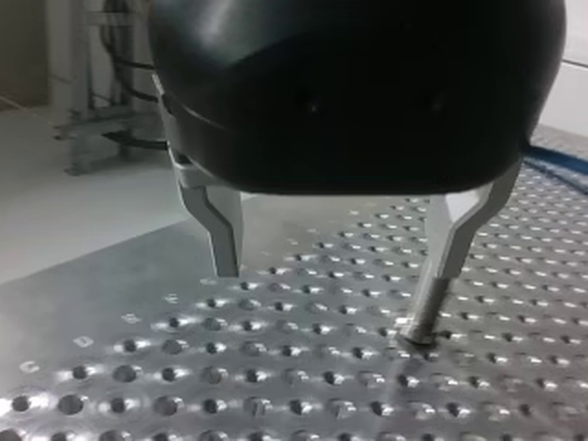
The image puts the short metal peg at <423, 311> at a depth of 22.0 centimeters.
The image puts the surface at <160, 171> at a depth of 201.9 centimeters.
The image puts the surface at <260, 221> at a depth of 30.0 centimeters.
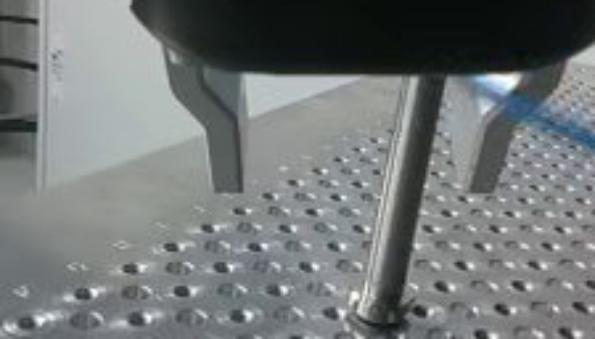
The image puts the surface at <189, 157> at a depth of 34.1 centimeters.
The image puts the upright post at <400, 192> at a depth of 22.2 centimeters.
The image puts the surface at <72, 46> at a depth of 155.0 centimeters.
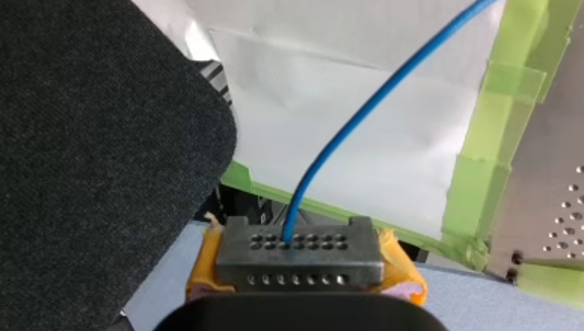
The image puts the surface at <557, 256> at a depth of 41.5 centimeters.
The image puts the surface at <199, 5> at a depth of 45.9 centimeters.
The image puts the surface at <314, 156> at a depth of 49.6 centimeters.
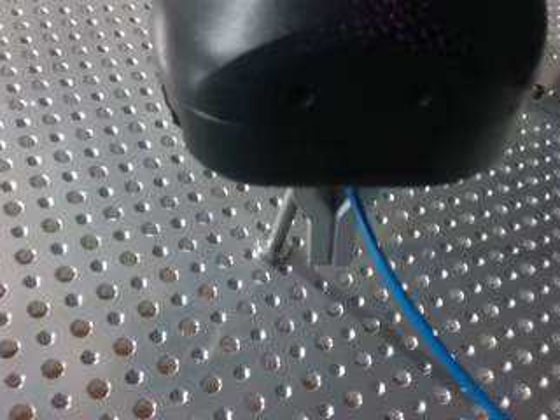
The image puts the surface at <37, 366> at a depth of 21.5 centimeters.
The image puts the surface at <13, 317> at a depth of 22.5 centimeters.
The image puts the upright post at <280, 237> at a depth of 26.4 centimeters.
